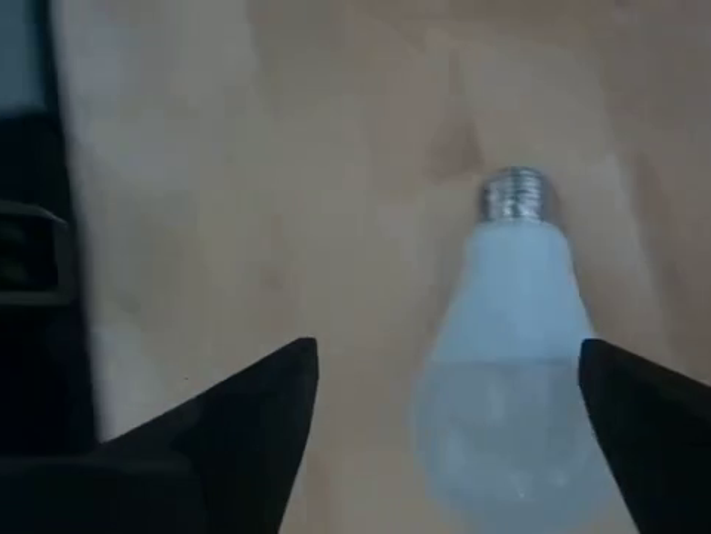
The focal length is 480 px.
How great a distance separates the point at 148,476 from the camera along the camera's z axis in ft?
0.167

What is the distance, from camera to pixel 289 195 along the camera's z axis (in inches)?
7.88

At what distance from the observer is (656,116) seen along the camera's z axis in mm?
142

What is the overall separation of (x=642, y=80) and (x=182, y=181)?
0.189 metres

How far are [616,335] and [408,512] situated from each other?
0.095m

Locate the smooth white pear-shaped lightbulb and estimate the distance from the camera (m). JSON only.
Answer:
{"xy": [510, 334], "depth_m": 0.146}

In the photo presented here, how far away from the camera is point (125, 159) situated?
0.799 ft

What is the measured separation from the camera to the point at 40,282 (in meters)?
0.235

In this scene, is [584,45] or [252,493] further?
[584,45]

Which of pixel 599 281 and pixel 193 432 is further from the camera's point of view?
pixel 599 281

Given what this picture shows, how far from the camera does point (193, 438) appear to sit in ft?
0.211

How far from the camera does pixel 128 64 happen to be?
24.7 cm

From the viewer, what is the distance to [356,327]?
183 mm

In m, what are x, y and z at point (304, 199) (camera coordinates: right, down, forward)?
(-0.020, -0.027, 0.197)

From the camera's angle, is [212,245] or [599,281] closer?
[599,281]

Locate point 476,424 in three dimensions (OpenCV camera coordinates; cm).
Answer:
(3.9, 5.1, 15.1)

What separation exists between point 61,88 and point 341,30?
16.5 centimetres
